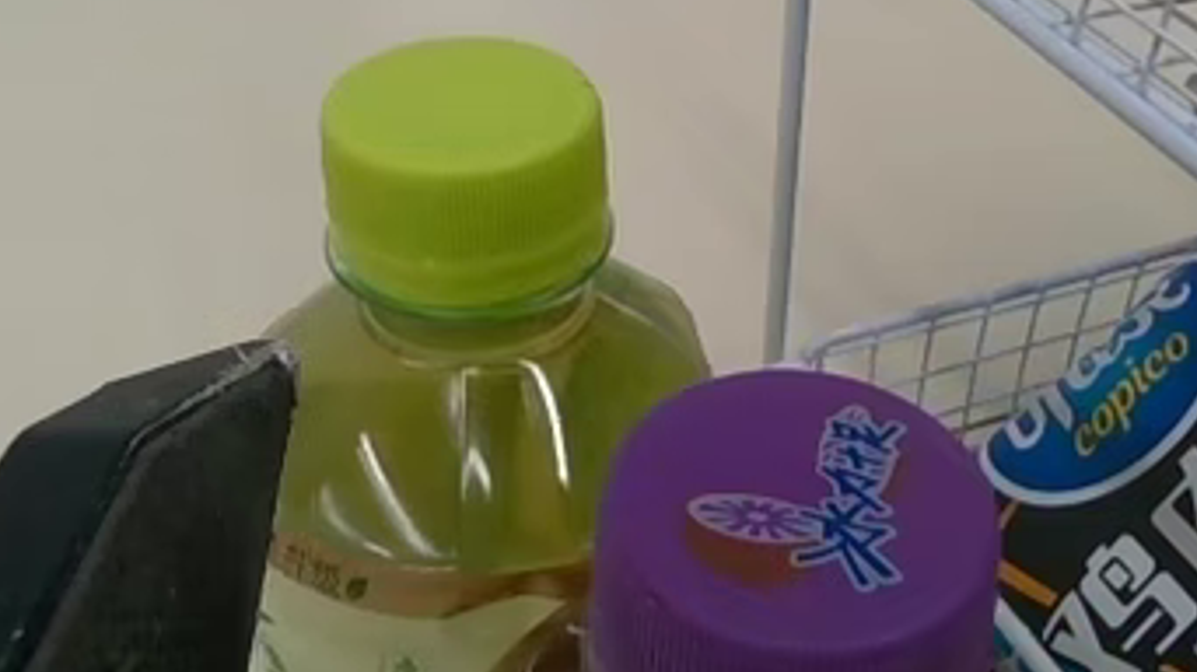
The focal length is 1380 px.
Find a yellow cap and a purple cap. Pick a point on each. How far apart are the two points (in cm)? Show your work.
Yellow cap: pixel (467, 201), depth ≈ 13.4 cm
Purple cap: pixel (796, 530), depth ≈ 9.6 cm
Offset in the image plane ≈ 3.7 cm
Depth offset = 13.4 − 9.6 = 3.8 cm
Distance = √(offset in the image plane² + depth offset²) = √(3.7² + 3.8²) = 5.3 cm
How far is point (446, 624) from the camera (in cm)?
14.7
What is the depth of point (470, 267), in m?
0.138
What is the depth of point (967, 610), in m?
0.091
